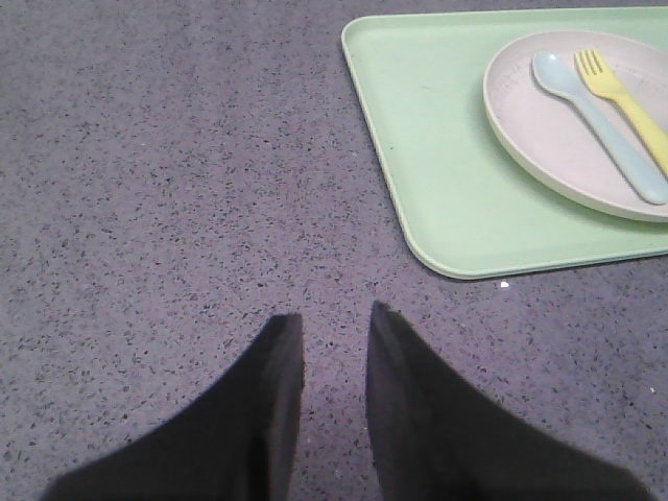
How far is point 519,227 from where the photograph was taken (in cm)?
33.3

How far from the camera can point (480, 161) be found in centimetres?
36.7

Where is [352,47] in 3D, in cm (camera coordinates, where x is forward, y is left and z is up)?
(43.6, -1.5, 15.3)

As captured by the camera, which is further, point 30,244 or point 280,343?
point 30,244

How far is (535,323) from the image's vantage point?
29.3cm

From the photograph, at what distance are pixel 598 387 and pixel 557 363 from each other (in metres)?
0.02

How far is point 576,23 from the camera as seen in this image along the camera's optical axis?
48.8cm

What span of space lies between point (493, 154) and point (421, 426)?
323 mm

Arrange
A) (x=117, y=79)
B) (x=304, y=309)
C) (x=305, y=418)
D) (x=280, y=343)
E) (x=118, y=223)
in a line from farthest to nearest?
(x=117, y=79) > (x=118, y=223) > (x=304, y=309) > (x=305, y=418) > (x=280, y=343)

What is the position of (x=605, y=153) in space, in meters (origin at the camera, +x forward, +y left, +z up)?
(0.373, -0.196, 0.053)

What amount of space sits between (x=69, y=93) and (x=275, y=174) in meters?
0.17

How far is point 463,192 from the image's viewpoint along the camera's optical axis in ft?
1.14

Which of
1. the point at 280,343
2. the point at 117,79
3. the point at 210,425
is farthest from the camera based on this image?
the point at 117,79

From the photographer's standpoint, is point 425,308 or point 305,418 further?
point 425,308

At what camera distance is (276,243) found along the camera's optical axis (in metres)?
0.31

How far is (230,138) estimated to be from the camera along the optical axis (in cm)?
36.5

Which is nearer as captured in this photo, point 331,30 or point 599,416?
point 599,416

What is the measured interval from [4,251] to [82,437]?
0.12m

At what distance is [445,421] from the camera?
7.2 centimetres

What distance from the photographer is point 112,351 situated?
265 mm

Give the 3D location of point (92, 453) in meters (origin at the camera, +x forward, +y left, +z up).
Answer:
(0.235, 0.110, -0.103)

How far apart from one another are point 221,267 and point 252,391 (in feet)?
0.73

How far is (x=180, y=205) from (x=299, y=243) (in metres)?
0.08
